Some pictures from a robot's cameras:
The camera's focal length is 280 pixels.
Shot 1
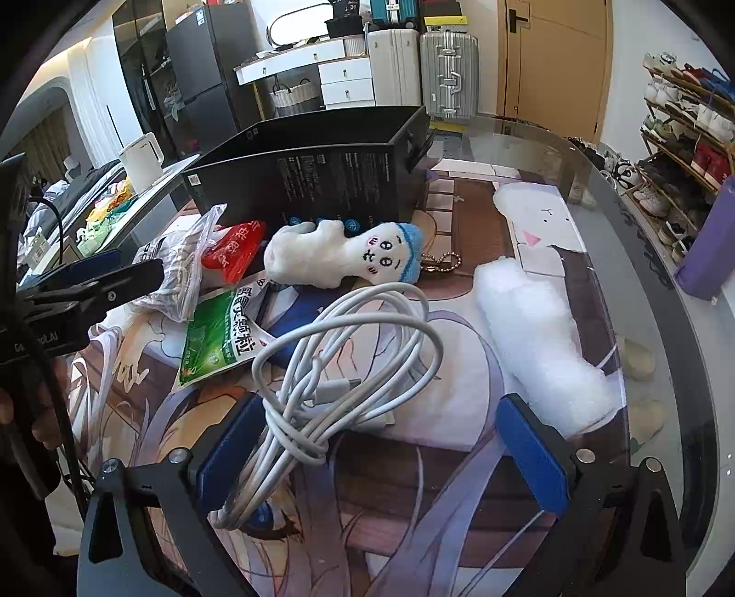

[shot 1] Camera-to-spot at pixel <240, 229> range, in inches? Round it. 7 inches
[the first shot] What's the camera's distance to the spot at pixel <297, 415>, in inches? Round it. 4 inches
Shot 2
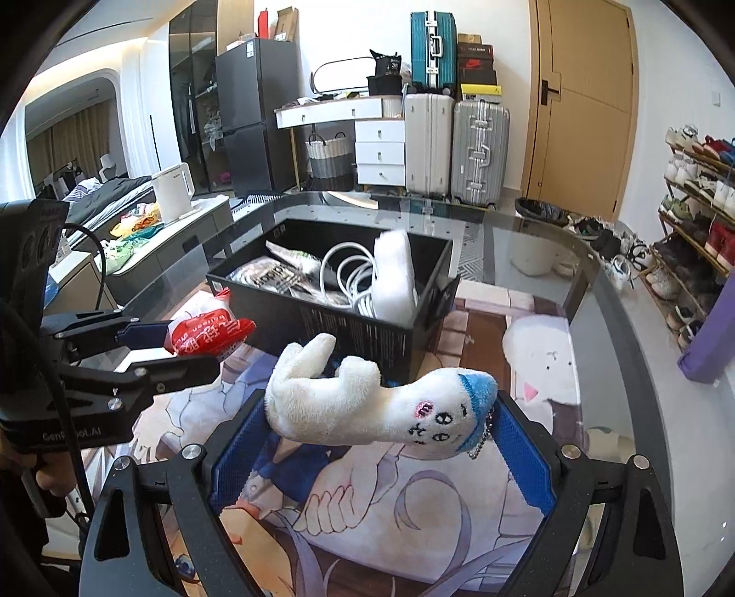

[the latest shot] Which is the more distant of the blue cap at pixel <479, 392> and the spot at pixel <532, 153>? the spot at pixel <532, 153>
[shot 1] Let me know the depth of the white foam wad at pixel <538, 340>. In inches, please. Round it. 4 inches
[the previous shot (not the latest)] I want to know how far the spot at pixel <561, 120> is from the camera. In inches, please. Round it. 59 inches
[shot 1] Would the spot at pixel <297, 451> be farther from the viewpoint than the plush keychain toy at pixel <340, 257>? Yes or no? no
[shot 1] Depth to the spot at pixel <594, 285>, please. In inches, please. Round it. 6 inches
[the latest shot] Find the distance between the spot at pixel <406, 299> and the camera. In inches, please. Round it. 7 inches
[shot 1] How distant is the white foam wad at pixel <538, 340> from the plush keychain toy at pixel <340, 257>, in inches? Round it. 4 inches
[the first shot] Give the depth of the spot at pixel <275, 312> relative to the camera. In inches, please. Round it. 6 inches
